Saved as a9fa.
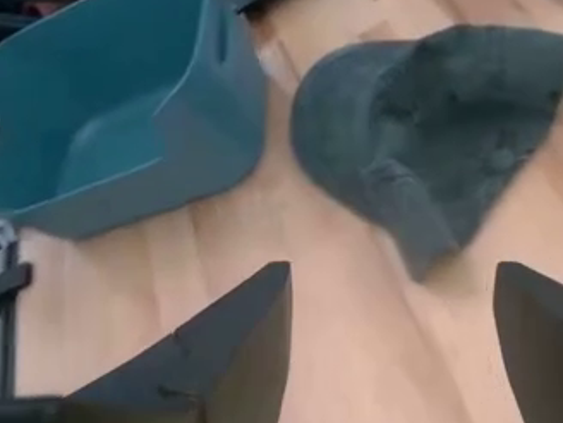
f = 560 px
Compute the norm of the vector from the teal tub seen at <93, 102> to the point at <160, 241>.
20.3 centimetres
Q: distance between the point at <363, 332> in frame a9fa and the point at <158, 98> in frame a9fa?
34.5 centimetres
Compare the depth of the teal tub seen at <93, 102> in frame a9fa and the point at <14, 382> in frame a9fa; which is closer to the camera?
the point at <14, 382> in frame a9fa
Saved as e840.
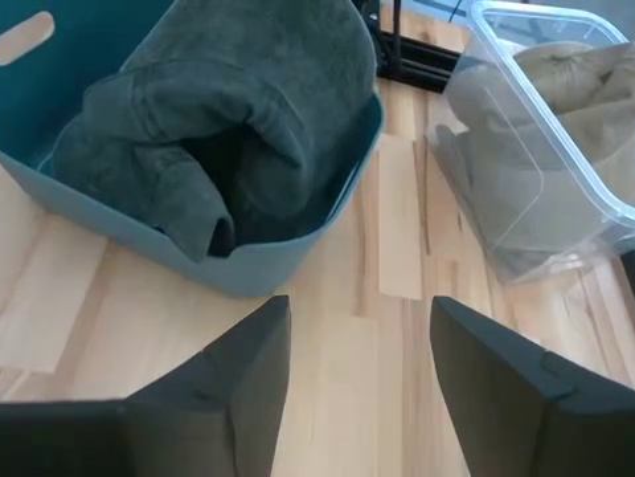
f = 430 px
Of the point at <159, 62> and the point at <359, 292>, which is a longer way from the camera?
the point at <359, 292>
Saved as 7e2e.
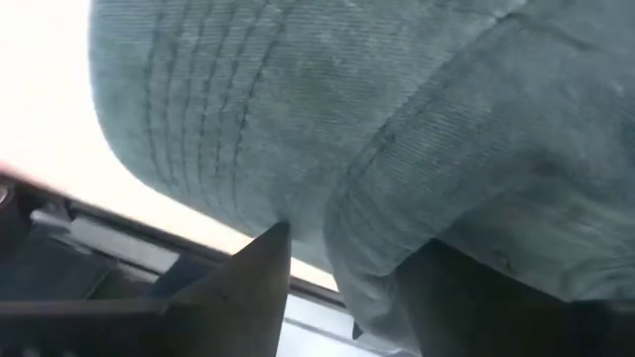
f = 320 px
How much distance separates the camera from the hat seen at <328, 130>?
8.9 centimetres
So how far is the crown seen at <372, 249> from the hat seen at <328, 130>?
3.7 centimetres
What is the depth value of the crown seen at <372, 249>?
9.5 centimetres
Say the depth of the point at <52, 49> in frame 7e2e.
12.1 centimetres
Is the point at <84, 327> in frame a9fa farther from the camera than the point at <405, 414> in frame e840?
yes
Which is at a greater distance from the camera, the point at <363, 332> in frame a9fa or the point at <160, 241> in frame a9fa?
the point at <160, 241> in frame a9fa
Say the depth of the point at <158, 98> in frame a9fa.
58.4 centimetres
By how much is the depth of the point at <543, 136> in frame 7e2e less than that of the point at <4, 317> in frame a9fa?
48.5 centimetres
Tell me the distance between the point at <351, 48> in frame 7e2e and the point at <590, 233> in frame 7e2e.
7.9 centimetres
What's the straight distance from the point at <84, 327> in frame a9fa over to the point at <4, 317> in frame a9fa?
11.3 centimetres
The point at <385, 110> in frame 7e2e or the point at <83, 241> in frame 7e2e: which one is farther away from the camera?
the point at <83, 241> in frame 7e2e
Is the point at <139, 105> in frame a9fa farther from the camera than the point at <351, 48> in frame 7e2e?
yes
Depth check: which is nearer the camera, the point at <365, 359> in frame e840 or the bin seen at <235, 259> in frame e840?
the bin seen at <235, 259> in frame e840
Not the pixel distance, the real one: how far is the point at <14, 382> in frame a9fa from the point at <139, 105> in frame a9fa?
28.4 centimetres
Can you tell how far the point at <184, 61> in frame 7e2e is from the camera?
8.9 centimetres
